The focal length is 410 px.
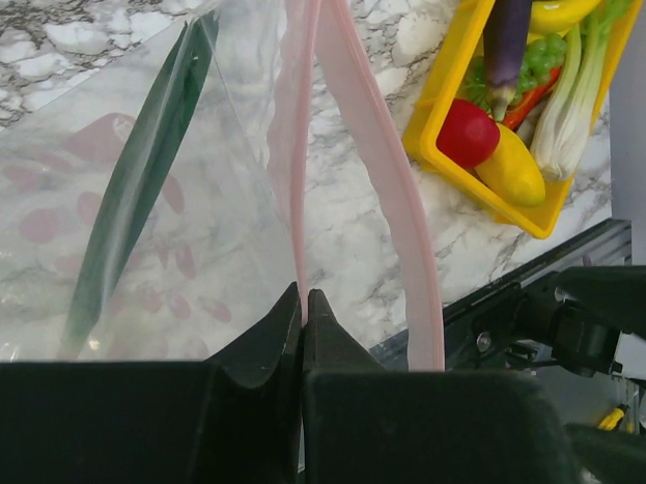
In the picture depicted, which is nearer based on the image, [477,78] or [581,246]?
[477,78]

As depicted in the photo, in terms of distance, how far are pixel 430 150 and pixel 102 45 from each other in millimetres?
300

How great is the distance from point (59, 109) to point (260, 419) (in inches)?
13.43

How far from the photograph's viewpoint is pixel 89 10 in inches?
12.01

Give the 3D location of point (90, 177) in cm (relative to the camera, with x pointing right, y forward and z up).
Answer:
(-18.4, 32.0, 5.1)

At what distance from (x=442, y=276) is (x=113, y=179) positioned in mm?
392

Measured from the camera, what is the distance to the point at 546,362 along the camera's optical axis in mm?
639

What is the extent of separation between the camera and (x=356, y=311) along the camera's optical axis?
0.467 meters

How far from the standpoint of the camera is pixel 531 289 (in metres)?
0.621

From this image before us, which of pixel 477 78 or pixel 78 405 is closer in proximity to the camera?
pixel 78 405

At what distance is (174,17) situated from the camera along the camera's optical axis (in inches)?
13.12

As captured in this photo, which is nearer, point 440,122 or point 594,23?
point 440,122

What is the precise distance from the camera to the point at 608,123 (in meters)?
0.663

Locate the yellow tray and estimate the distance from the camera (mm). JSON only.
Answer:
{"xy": [445, 109], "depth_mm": 406}

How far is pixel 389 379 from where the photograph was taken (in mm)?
32

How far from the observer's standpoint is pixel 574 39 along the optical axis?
510mm

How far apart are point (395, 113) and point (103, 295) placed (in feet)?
1.129

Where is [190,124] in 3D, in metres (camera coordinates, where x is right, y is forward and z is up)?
(-0.115, 0.351, 0.101)
